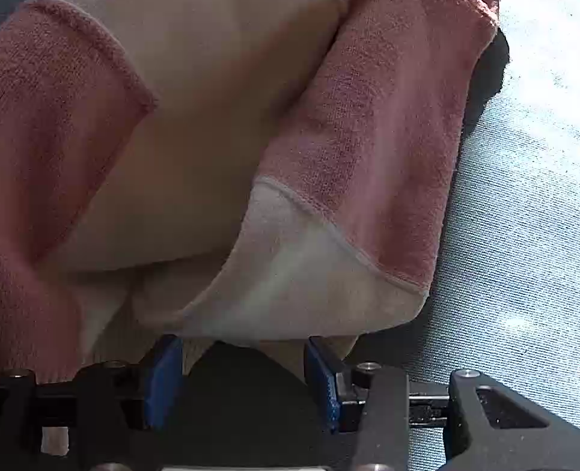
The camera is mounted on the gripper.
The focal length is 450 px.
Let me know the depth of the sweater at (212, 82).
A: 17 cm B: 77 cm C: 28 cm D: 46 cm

A

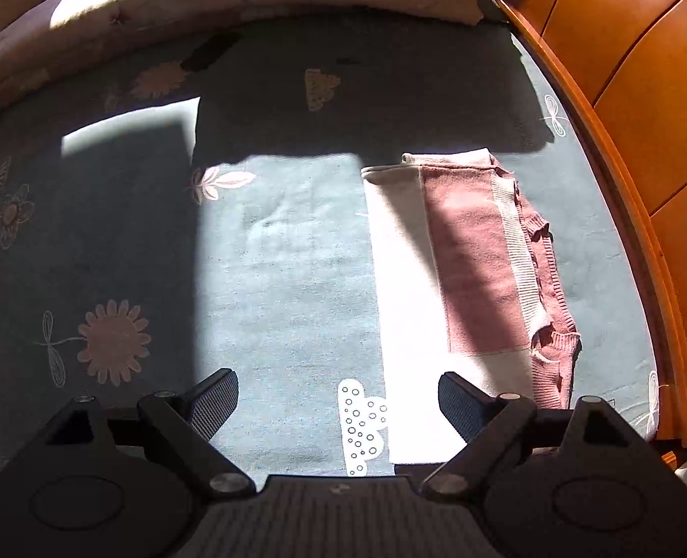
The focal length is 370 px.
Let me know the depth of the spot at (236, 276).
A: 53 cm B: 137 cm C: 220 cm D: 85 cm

A

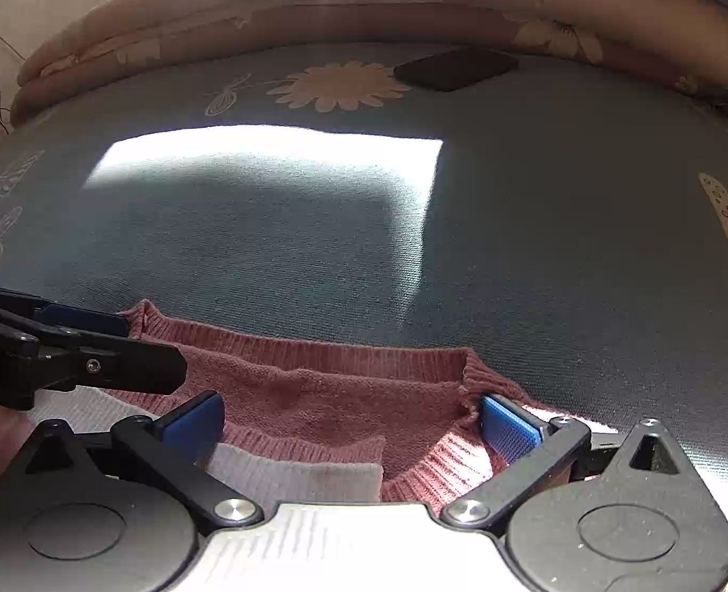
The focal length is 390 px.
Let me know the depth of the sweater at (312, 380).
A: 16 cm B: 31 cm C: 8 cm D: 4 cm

A

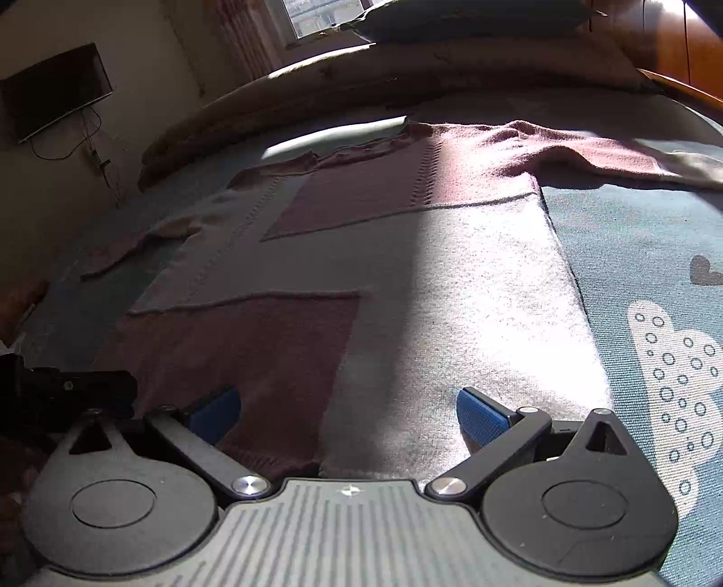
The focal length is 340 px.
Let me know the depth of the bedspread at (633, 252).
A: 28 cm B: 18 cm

B

